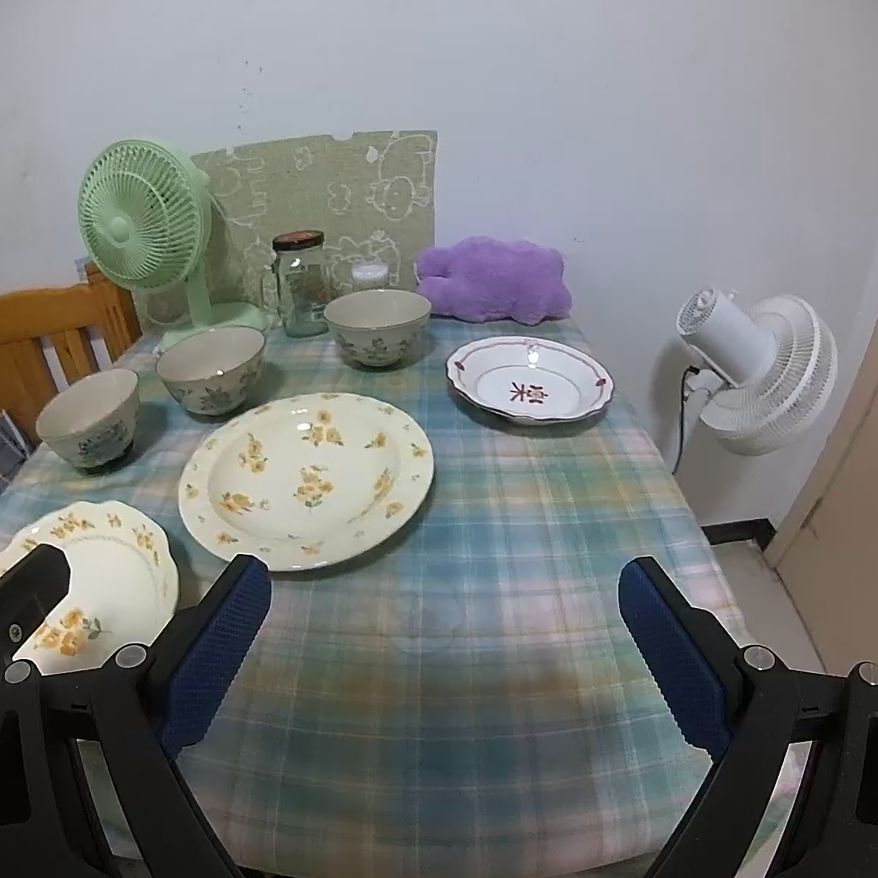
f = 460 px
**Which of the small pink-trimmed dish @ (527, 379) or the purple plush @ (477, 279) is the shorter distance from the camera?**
small pink-trimmed dish

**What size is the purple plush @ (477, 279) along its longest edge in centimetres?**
21.5

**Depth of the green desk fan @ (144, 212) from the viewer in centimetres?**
39.8

